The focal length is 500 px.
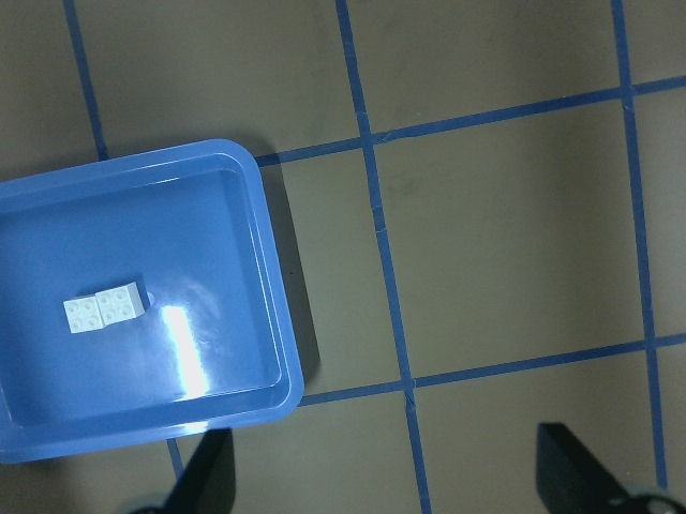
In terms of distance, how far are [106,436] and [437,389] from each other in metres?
0.325

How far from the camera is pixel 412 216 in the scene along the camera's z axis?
1.535 ft

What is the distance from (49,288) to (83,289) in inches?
1.31

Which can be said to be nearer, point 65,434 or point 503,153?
point 503,153

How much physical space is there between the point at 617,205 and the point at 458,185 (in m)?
0.149

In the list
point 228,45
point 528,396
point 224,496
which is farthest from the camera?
point 528,396

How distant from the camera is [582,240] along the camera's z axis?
1.531ft

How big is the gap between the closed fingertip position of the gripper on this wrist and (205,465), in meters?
0.060

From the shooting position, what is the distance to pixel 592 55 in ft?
1.449

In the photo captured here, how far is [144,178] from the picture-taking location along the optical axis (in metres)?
0.452

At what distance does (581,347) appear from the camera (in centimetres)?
48.2

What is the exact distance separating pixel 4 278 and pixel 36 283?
0.032 metres

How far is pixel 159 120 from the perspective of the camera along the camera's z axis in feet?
1.515

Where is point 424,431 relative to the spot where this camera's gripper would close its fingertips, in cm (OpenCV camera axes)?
(6.8, 11.7, 33.9)

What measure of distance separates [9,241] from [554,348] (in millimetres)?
539

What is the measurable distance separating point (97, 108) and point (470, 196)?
1.167ft

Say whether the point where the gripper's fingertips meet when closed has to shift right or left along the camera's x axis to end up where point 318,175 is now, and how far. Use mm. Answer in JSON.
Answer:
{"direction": "left", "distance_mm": 36}

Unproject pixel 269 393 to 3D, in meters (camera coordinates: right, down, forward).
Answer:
(-0.074, 0.134, 0.489)

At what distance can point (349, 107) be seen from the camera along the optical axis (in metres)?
0.455

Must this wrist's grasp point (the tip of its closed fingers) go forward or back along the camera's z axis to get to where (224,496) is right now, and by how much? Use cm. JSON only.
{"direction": "back", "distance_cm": 2.6}

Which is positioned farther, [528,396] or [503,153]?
[528,396]

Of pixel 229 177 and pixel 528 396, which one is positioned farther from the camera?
pixel 528 396

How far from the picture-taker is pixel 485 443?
1.639ft

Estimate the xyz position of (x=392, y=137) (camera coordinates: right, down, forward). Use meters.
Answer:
(0.044, -0.110, 0.458)

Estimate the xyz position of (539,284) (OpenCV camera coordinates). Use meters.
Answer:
(0.185, 0.026, 0.474)

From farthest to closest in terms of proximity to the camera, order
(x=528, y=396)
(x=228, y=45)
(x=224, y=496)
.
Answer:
(x=528, y=396), (x=228, y=45), (x=224, y=496)

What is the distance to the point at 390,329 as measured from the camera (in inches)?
19.07
